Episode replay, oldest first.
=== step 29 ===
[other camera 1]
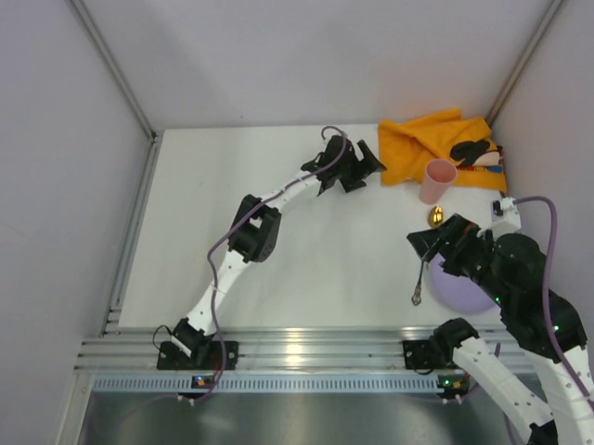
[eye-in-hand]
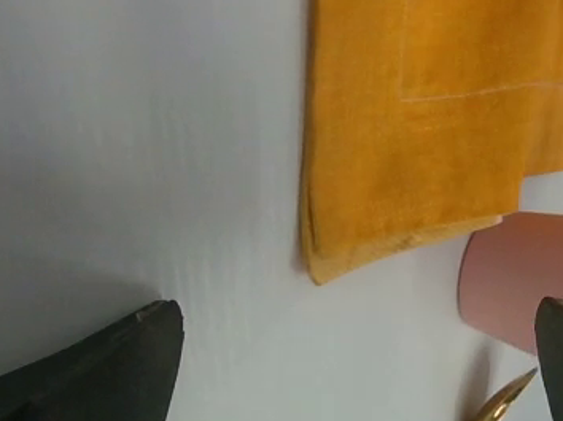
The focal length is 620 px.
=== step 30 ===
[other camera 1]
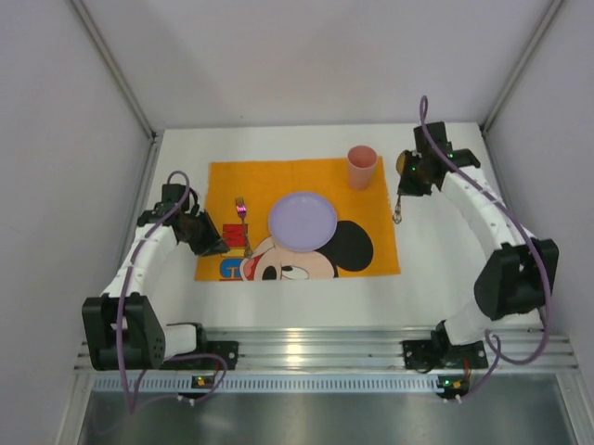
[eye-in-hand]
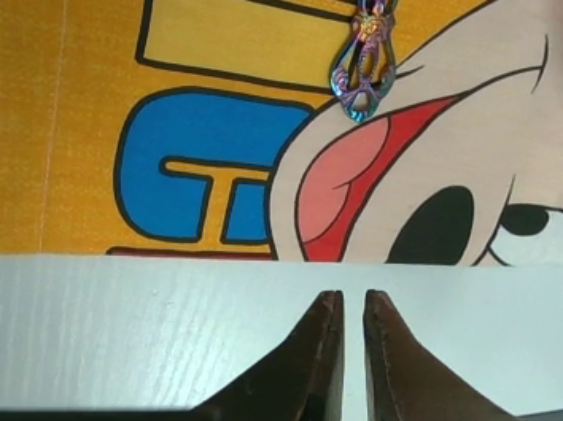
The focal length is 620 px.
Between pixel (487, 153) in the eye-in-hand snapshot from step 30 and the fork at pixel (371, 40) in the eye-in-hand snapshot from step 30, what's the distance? 0.083 m
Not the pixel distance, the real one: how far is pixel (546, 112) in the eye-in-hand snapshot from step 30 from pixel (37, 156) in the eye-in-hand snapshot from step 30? 0.199 m
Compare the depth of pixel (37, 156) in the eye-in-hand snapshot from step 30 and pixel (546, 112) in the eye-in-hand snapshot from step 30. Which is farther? Pixel (546, 112) in the eye-in-hand snapshot from step 30
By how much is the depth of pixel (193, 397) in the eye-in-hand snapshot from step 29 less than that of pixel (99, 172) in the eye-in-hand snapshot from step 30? 0.044 m
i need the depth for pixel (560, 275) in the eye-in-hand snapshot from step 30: 0.332 m
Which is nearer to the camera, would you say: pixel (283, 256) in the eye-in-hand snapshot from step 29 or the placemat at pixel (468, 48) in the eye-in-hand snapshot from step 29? Pixel (283, 256) in the eye-in-hand snapshot from step 29
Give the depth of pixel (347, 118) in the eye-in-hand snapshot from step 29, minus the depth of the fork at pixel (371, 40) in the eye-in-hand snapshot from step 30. -0.031 m
